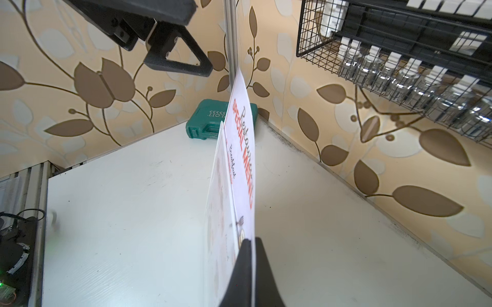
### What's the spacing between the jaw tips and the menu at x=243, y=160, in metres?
0.049 m

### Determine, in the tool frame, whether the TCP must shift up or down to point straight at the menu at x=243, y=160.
Up

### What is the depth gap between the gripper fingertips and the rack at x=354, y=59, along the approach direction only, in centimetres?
20.0 cm

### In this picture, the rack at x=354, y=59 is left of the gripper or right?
Right

